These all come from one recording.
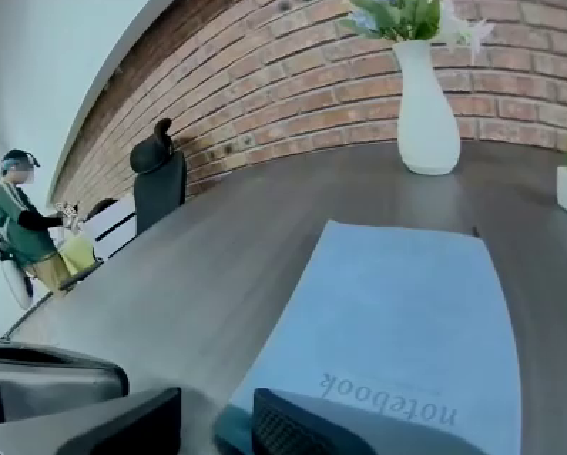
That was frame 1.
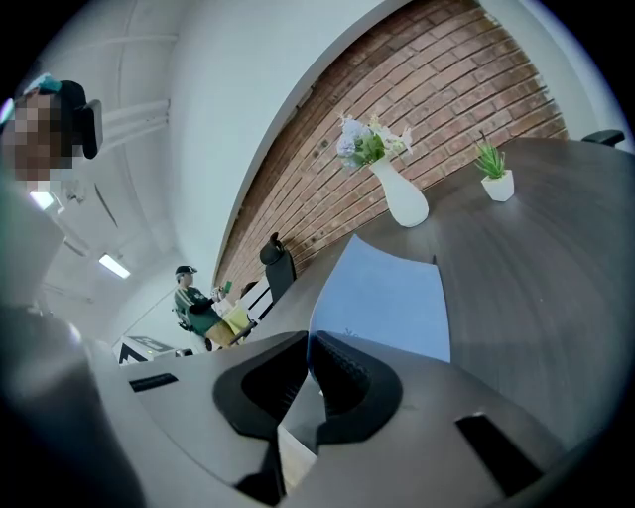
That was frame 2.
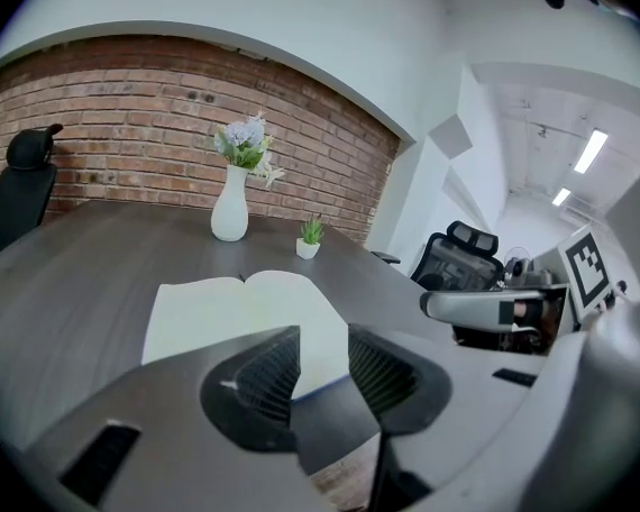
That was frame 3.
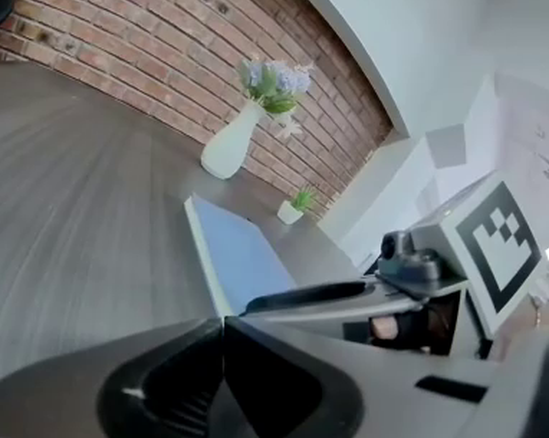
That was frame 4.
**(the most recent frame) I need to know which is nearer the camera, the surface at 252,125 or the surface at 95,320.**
Of the surface at 252,125 and the surface at 95,320, nearest the camera position is the surface at 95,320.

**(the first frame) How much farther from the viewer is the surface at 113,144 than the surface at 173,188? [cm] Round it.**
From the viewpoint, the surface at 113,144 is farther than the surface at 173,188 by approximately 39 centimetres.

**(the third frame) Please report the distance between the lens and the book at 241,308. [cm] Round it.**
Seen from the camera, the book at 241,308 lies at a depth of 25 centimetres.

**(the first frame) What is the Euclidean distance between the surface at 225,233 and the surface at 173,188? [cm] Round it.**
The 3D distance between the surface at 225,233 and the surface at 173,188 comes to 48 centimetres.

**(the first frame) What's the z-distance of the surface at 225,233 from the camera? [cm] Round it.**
From where the picture was taken, the surface at 225,233 is about 34 centimetres away.

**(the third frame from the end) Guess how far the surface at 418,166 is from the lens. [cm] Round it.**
Relative to the camera, the surface at 418,166 sits at a depth of 50 centimetres.

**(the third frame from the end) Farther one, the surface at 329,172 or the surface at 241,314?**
Of the surface at 329,172 and the surface at 241,314, the more remote from the camera is the surface at 241,314.

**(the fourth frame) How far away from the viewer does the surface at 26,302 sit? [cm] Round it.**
The distance from the camera to the surface at 26,302 is 7 centimetres.

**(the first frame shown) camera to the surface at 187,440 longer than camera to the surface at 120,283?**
no

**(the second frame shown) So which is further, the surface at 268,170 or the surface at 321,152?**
Checking the surface at 268,170 against the surface at 321,152, the farther from the camera turns out to be the surface at 268,170.

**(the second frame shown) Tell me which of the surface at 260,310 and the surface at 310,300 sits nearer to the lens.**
The surface at 260,310 and the surface at 310,300 differ in depth, and the closer of them is the surface at 310,300.

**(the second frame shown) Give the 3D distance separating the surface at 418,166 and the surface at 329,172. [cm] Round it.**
Going straight from the surface at 418,166 to the surface at 329,172 covers 42 centimetres.

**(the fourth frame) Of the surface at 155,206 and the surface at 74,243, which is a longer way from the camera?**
Measured from the camera, the farther of the surface at 155,206 and the surface at 74,243 is the surface at 155,206.

